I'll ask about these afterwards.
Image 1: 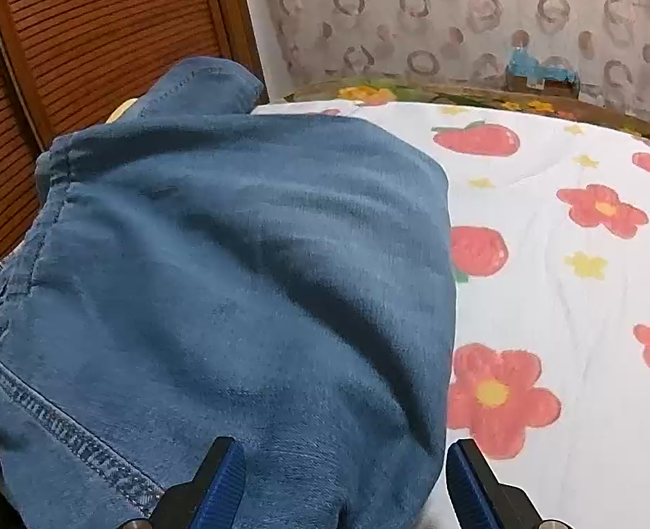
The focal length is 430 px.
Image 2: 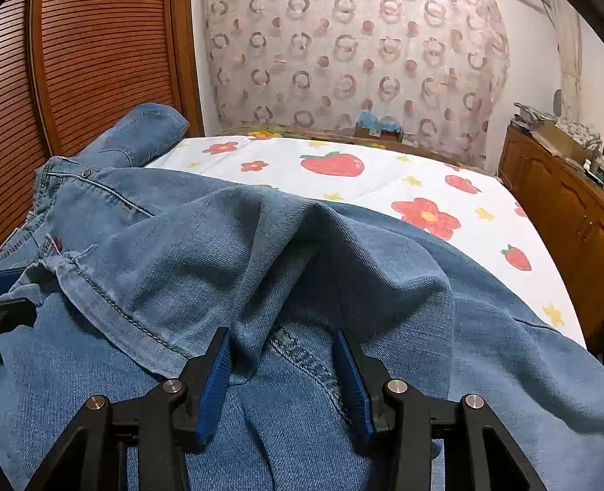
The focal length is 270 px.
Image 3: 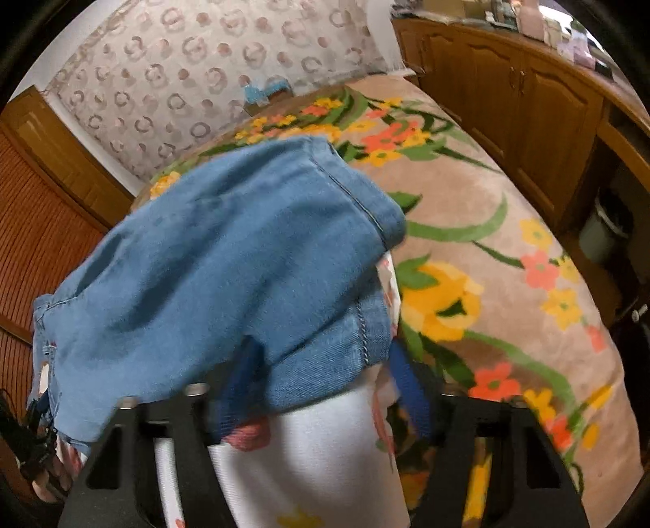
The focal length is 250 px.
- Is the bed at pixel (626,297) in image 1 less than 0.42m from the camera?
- yes
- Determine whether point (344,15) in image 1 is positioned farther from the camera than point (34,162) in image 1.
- yes
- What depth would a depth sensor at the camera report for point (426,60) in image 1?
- Estimated at 1.88m.
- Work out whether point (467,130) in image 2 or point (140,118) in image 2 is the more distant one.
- I'd go with point (467,130) in image 2.
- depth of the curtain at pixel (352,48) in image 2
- 1.49m.
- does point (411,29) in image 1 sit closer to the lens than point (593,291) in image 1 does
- no
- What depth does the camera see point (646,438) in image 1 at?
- Looks like 0.14m.
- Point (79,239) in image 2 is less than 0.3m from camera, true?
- yes
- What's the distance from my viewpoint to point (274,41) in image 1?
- The camera is 2.12m from point (274,41) in image 1.
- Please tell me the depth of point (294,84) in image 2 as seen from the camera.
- Its depth is about 1.75m.
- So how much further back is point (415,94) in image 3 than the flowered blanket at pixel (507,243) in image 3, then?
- My estimate is 0.35m.
